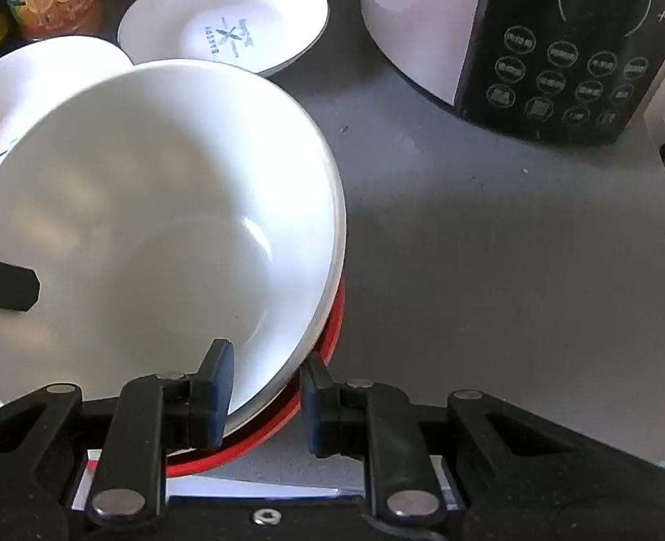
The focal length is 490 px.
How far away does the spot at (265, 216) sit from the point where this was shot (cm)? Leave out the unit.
19.1
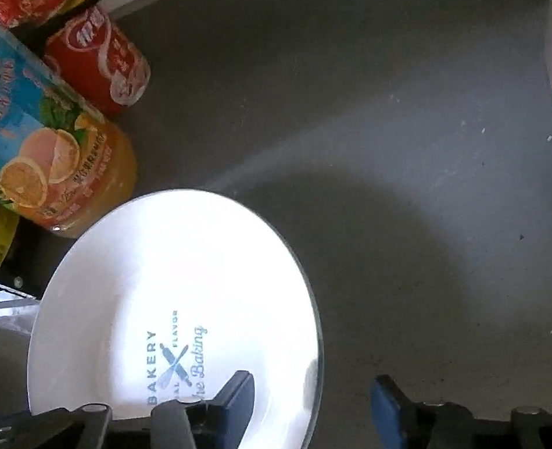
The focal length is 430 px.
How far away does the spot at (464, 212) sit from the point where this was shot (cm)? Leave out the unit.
19.4
